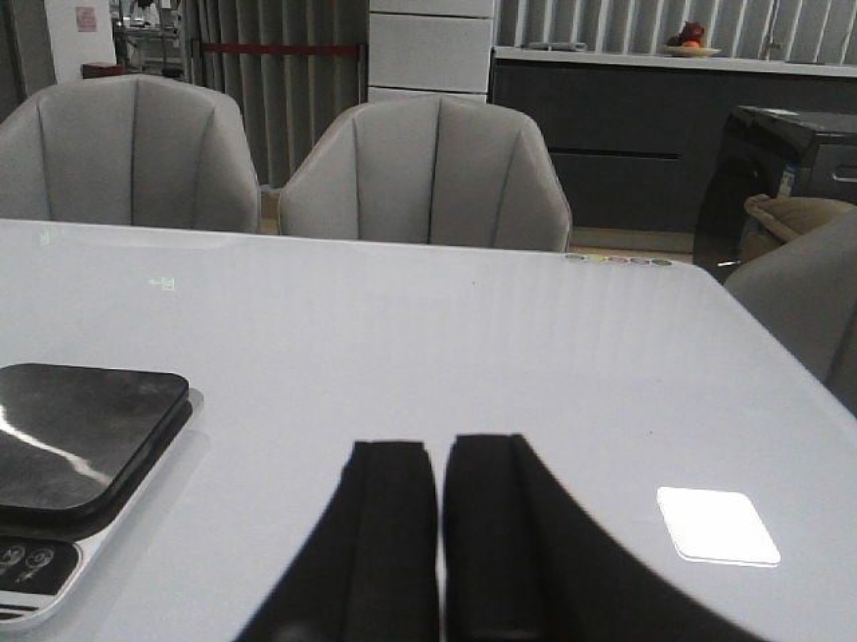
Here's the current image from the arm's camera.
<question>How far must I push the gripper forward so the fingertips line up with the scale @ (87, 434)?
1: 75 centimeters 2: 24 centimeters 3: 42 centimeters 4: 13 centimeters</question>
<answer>2: 24 centimeters</answer>
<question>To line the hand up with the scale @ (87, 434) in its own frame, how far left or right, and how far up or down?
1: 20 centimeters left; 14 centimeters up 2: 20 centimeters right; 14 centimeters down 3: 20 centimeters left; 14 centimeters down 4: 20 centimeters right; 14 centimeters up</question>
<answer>3: 20 centimeters left; 14 centimeters down</answer>
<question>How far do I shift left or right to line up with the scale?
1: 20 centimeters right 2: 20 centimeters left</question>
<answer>2: 20 centimeters left</answer>
